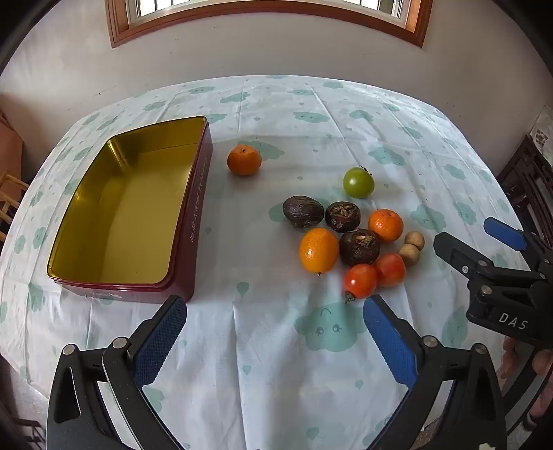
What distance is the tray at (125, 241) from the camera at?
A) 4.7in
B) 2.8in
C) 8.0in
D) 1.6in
C
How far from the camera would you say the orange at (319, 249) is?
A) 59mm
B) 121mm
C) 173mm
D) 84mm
C
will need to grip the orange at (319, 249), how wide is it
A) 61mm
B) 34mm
B
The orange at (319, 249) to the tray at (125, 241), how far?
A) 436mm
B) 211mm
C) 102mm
B
